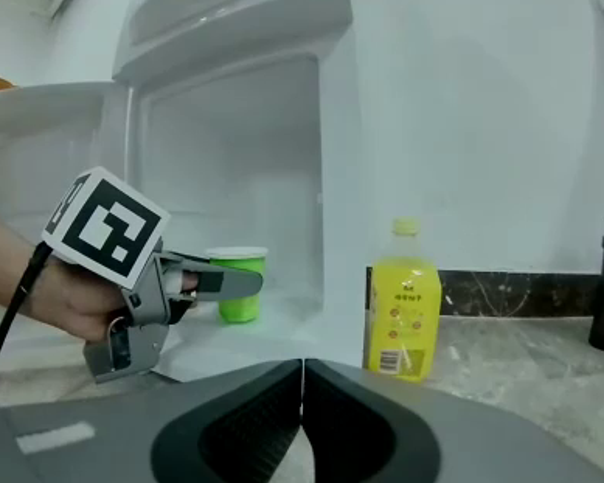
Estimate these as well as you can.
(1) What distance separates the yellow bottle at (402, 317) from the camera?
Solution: 23.7 cm, roughly.
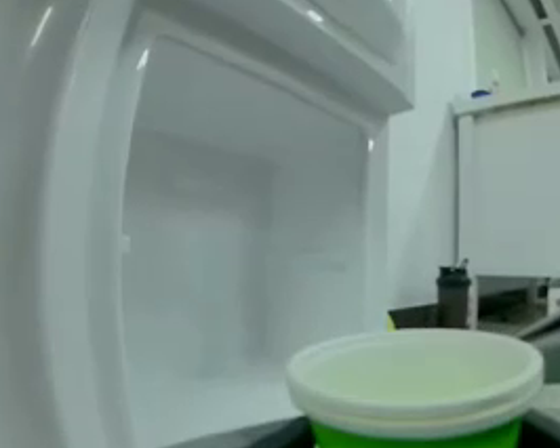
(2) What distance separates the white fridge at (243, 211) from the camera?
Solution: 43.7 cm, roughly.
